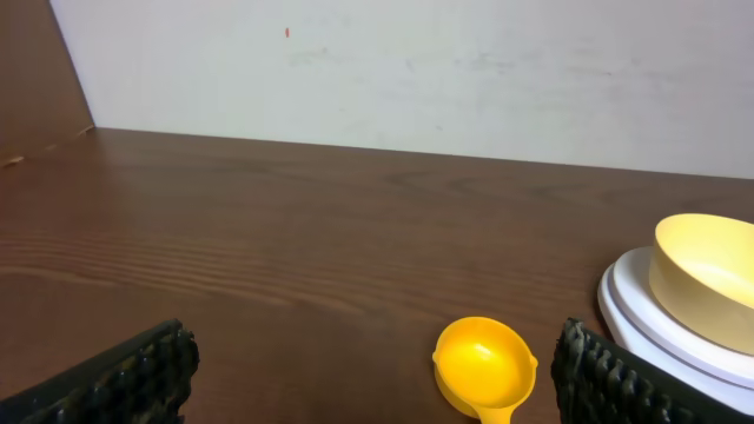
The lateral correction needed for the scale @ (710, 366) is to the right.
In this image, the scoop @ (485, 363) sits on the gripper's right.
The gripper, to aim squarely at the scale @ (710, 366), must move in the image down.
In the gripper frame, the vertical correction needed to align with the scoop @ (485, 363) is 147 mm down.
